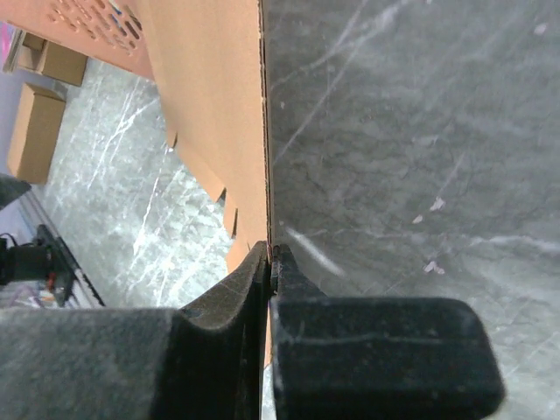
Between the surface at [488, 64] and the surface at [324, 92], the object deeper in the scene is the surface at [324, 92].
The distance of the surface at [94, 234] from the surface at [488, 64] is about 560mm.
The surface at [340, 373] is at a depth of 30mm.
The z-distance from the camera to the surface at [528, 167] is 194mm.
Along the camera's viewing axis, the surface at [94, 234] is 543mm out.
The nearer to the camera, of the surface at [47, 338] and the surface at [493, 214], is the surface at [47, 338].
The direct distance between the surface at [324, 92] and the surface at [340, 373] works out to 281mm.
